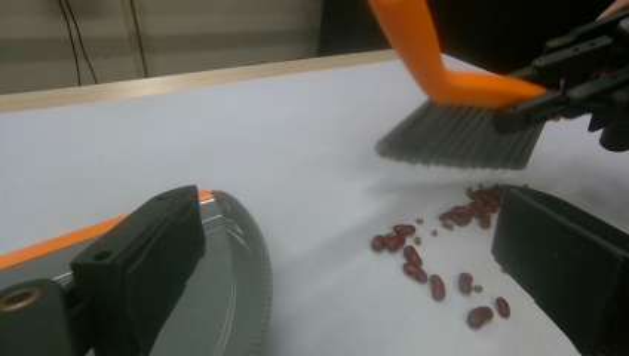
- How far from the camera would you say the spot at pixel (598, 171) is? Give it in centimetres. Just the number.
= 33.8
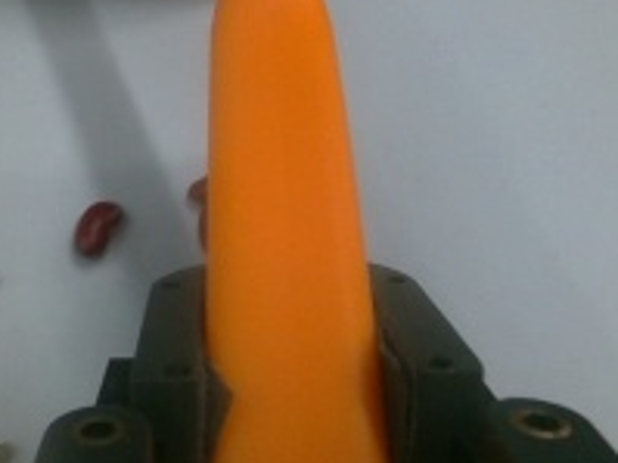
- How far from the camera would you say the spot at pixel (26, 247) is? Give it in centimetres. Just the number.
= 15.2
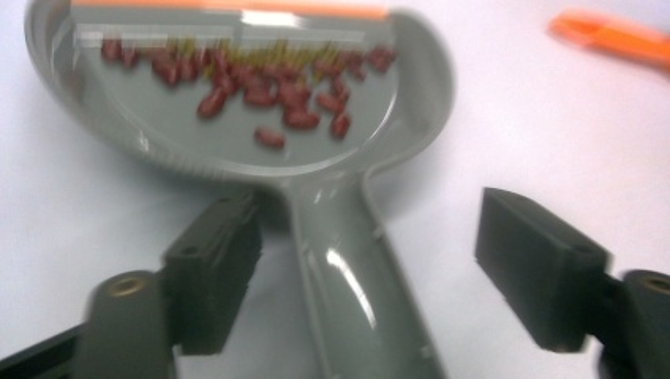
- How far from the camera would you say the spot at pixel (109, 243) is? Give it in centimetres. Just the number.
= 11.7
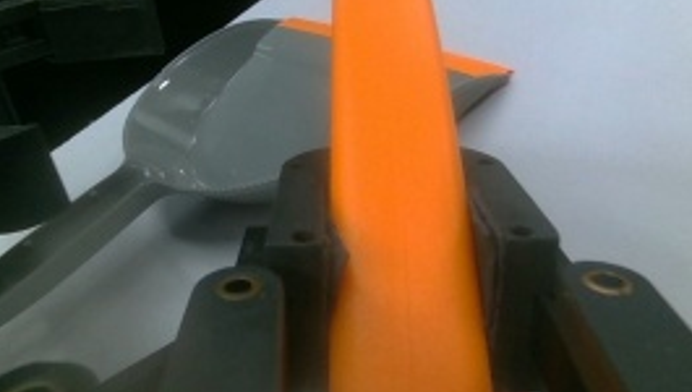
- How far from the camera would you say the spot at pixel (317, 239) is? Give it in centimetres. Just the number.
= 7.6
